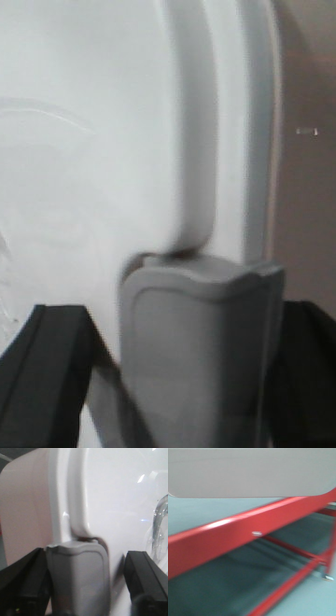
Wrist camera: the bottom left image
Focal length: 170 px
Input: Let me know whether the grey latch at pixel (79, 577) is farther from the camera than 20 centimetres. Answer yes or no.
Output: No.
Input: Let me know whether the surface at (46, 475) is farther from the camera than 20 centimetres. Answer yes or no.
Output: No.
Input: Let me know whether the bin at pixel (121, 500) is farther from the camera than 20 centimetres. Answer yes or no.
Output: No.
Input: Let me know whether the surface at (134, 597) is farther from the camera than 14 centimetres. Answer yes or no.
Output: No.
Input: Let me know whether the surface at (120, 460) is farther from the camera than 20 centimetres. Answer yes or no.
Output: No.
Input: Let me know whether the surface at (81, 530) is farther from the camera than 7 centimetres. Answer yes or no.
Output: Yes.
